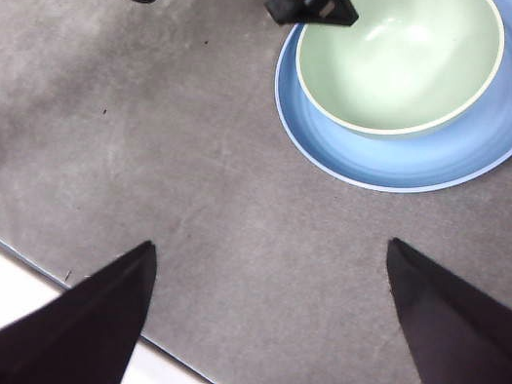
**Question:** Is the blue plate near <452, 155> neither right of the centre nor in the exact middle of the photo?
**Answer:** no

**Question:** If you stood in front of the camera, facing it, which way, right or left, would you turn your head to look straight at the blue plate near <452, 155>?
**Answer:** left

